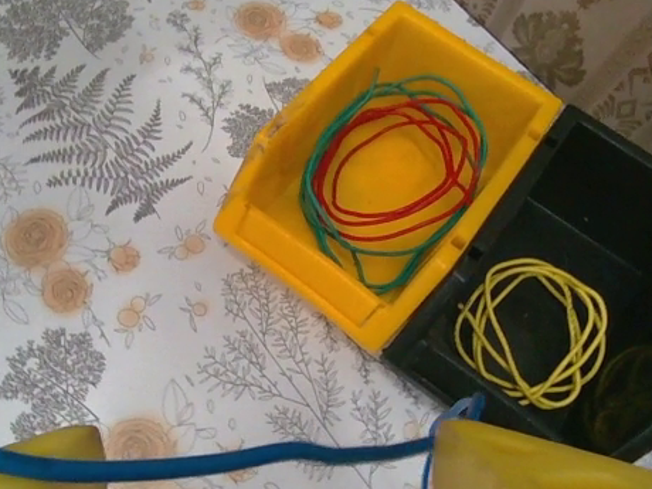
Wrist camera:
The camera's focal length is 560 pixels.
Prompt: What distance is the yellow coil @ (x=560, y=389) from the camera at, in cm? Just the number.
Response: 32.0

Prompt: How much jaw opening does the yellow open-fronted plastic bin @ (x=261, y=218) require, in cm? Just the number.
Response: 12.0

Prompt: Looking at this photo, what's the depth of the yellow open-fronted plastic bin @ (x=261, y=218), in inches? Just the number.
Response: 12.4

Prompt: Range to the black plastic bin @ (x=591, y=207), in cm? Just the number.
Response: 35.4

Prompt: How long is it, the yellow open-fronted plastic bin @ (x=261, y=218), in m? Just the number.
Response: 0.182

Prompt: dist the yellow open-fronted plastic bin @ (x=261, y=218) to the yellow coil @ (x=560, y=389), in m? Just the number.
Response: 0.201

